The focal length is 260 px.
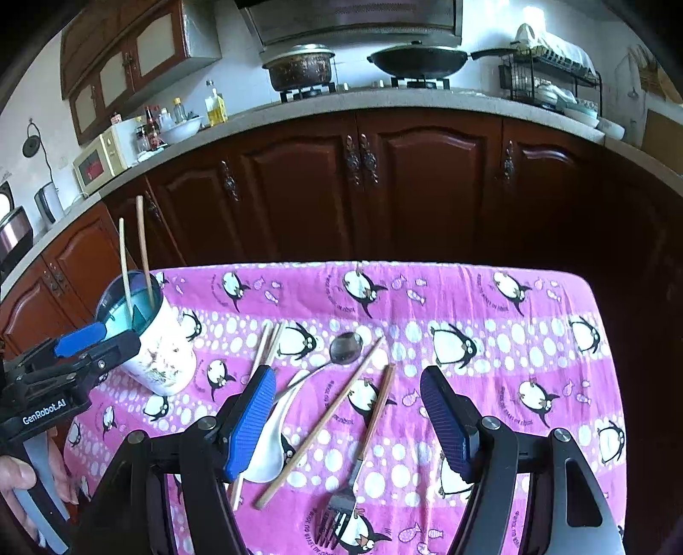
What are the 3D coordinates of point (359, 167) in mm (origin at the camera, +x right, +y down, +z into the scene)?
(41, -370, 653)

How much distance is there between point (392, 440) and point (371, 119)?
2.239ft

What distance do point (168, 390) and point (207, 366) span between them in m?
0.067

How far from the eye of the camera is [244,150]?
64.1cm

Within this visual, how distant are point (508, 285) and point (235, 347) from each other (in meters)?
0.366

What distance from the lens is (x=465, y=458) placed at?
63 millimetres

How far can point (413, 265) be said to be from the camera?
32.5 centimetres

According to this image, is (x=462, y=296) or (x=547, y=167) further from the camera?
(x=547, y=167)

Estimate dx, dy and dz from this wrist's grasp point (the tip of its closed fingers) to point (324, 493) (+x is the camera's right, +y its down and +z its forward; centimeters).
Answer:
(-1.9, 13.6, 6.4)

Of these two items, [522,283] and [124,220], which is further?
[124,220]

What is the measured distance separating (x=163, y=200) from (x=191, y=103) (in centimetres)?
58.9

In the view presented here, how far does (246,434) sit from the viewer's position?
7.8 cm

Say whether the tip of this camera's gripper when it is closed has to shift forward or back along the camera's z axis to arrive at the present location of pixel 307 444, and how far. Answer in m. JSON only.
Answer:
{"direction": "forward", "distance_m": 0.098}

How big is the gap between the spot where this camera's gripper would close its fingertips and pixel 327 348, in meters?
0.187

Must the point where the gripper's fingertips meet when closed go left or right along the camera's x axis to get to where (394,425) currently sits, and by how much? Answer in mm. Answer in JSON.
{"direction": "right", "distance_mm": 48}

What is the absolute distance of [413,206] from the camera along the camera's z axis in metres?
0.709

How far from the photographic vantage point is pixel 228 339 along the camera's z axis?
13.60 inches

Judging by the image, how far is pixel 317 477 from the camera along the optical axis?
0.206m

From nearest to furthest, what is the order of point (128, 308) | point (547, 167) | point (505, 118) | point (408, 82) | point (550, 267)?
point (128, 308) → point (505, 118) → point (547, 167) → point (408, 82) → point (550, 267)

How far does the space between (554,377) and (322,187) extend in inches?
28.02

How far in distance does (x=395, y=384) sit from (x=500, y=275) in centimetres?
18.9

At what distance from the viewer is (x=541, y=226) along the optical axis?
65.0cm

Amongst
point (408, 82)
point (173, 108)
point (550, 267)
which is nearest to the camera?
point (408, 82)

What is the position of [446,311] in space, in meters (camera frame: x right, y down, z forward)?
(0.121, 0.010, 0.295)

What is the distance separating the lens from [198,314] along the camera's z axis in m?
0.380

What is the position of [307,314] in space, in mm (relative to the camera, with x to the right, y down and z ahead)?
(-47, 14, 340)

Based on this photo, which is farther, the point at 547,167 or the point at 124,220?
the point at 124,220
